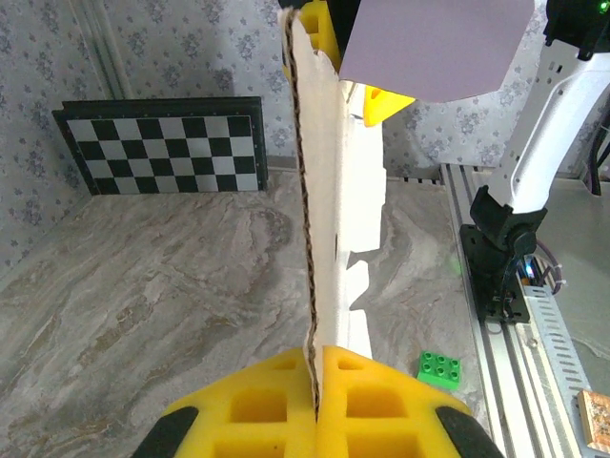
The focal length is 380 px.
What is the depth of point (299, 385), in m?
0.070
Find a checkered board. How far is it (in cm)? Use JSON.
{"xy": [167, 143], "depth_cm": 68.4}
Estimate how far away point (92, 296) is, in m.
0.561
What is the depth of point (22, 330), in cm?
51.7
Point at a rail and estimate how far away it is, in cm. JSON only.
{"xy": [522, 391], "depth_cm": 45.1}
